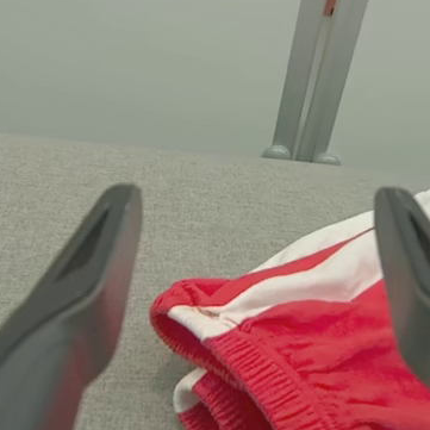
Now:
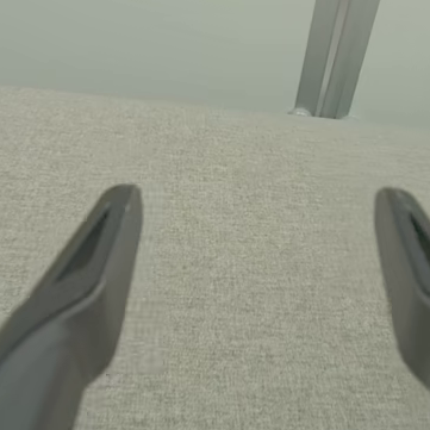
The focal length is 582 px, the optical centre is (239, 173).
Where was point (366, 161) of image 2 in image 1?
[346, 212]
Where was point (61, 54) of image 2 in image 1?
[34, 88]
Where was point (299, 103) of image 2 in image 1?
[277, 139]
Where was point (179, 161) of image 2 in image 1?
[152, 216]
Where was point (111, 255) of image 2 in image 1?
on the gripper
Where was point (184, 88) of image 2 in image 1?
[160, 123]
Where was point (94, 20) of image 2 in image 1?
[68, 55]
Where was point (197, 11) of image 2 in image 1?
[173, 45]
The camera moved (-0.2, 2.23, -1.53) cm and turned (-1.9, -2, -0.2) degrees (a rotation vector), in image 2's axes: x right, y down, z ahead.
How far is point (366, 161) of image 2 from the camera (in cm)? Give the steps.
In image 1: (346, 212)
Lens distortion: small
With the camera's turn undone = (346, 212) rotated by (1.9, 2, 0.2) degrees = (367, 193)
Shift in y = 193 - 161 = 32 px
Pixels from centre = 193 - 173 = 20 px
Depth = (focal length * move down - pixels from centre * move ahead) / shift = (582 * 2.23 - 20 * (-1.53)) / 32 = (1297.86 - (-30.6)) / 32 = 1328.46 / 32 = 41.5 cm
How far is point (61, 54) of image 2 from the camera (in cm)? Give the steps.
In image 1: (34, 88)
Lens distortion: small
With the camera's turn undone = (34, 88) rotated by (1.9, 2, 0.2) degrees = (56, 69)
Shift in y = 69 - 54 = 15 px
Pixels from centre = 69 - 173 = -104 px
Depth = (focal length * move down - pixels from centre * move ahead) / shift = (582 * 2.23 - (-104) * (-1.53)) / 15 = (1297.86 - 159.12) / 15 = 1138.74 / 15 = 75.9 cm
